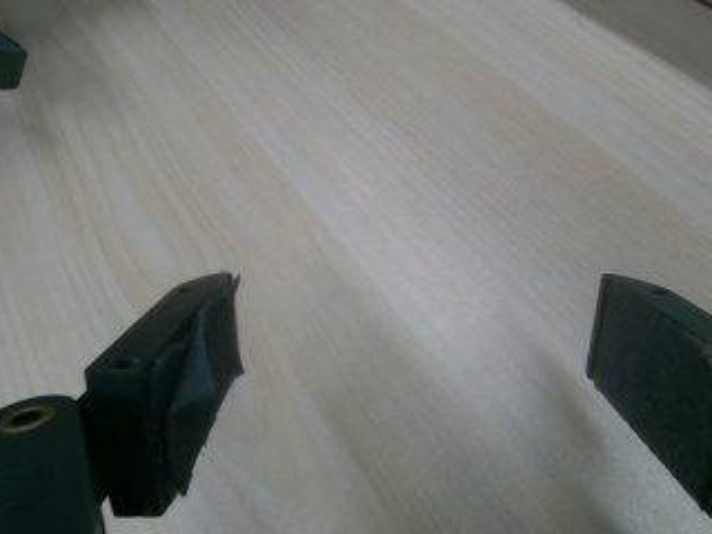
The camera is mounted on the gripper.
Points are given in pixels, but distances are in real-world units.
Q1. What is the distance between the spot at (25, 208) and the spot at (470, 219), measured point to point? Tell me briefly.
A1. Estimated: 150 millimeters.

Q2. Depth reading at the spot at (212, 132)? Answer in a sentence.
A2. It's 173 millimeters away.

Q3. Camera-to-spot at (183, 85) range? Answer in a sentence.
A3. It's 187 millimeters away.

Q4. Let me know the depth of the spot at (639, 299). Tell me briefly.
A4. 80 millimeters.

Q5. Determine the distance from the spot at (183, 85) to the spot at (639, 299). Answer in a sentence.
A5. My estimate is 173 millimeters.

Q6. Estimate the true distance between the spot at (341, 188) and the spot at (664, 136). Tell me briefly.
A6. approx 100 millimeters

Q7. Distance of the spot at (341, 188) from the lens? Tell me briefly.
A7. Roughly 154 millimeters from the viewpoint.

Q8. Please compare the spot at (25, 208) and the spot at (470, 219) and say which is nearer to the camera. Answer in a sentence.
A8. I'd say the spot at (470, 219).

